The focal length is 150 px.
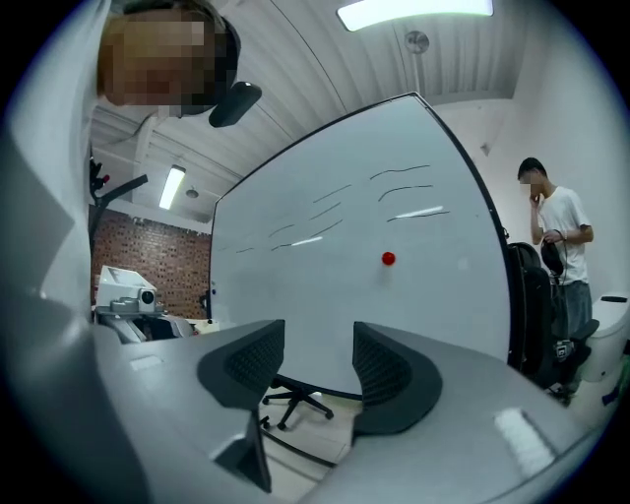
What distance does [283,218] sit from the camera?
50.0 cm

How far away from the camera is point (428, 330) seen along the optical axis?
24.0 centimetres

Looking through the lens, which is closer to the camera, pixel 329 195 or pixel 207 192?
pixel 329 195

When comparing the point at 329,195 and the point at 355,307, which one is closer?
the point at 355,307

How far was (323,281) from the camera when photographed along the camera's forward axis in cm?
38.5

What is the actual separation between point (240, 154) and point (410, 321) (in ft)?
8.024

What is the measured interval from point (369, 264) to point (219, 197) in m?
3.188

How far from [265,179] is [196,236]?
332.7 centimetres

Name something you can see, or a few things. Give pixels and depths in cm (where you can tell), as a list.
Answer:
- person [574,218]
- whiteboard [325,295]: 37.5 cm
- floor [329,427]
- small red magnet [388,258]: 30.3 cm
- wheeled chair [295,404]

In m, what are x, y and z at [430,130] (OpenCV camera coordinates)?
(0.317, -0.330, 0.282)

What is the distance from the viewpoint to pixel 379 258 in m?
0.322

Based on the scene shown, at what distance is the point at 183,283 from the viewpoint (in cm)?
242.4

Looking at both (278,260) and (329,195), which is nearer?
(329,195)

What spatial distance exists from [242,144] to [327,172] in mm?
1915

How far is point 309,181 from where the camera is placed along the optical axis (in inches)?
18.34

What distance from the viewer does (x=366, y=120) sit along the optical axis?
1.277 ft

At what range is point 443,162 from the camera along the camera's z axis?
10.40 inches

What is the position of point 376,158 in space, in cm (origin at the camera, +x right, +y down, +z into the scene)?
(16.8, -25.1, 35.8)
